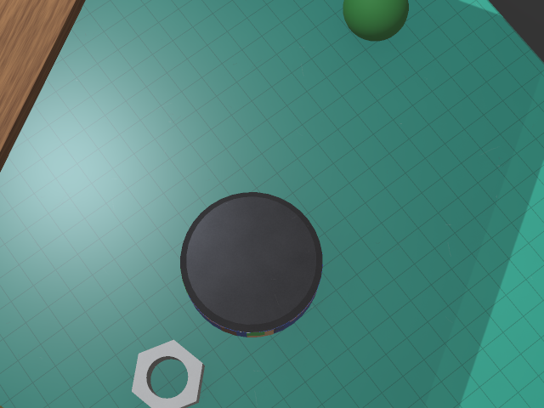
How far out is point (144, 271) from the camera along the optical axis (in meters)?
0.576

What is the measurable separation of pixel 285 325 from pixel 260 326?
0.064 feet

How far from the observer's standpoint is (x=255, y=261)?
54.2cm

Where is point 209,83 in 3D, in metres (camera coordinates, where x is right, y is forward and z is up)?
(-0.041, 0.608, 0.080)

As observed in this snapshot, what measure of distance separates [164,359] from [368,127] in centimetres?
19.8

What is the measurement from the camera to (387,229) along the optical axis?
0.583 m

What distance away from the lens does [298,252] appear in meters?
0.543

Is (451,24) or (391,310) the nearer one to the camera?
(391,310)

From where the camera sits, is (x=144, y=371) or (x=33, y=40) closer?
(x=144, y=371)

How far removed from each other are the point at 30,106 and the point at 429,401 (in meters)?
0.316

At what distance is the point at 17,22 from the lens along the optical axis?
0.601 metres

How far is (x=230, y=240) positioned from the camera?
1.788 ft

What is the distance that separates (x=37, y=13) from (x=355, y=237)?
255mm

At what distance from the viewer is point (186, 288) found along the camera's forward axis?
1.775 ft

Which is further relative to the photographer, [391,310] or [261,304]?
[391,310]

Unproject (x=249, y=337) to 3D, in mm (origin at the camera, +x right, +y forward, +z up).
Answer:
(-14, 559, -81)

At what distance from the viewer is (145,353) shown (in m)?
0.542

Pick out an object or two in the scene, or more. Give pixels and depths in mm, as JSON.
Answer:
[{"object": "nut", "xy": [150, 364], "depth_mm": 541}]
